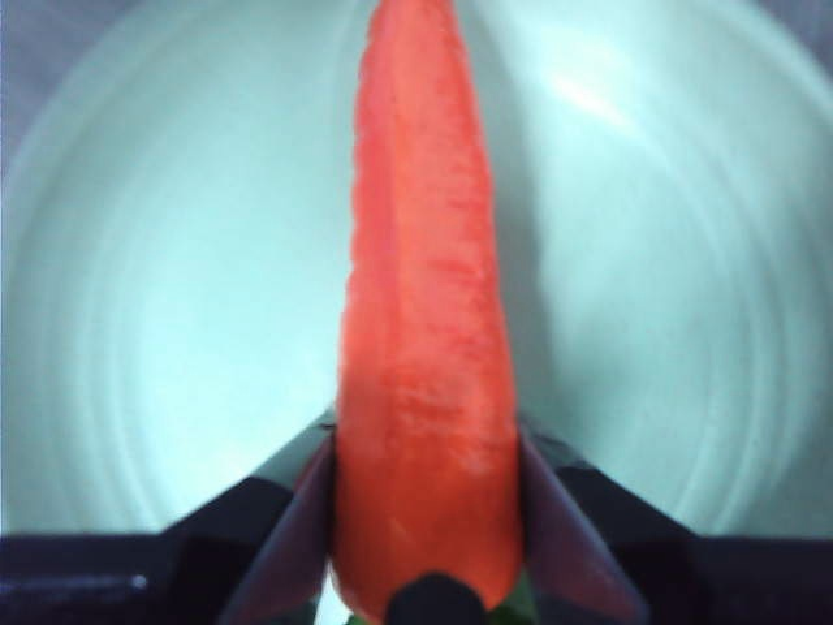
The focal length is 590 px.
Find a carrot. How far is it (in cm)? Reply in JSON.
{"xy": [423, 326], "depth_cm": 10.5}
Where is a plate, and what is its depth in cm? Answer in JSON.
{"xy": [156, 301], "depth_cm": 15.5}
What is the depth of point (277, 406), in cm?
14.8
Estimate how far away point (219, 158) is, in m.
0.155
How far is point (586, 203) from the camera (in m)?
0.139
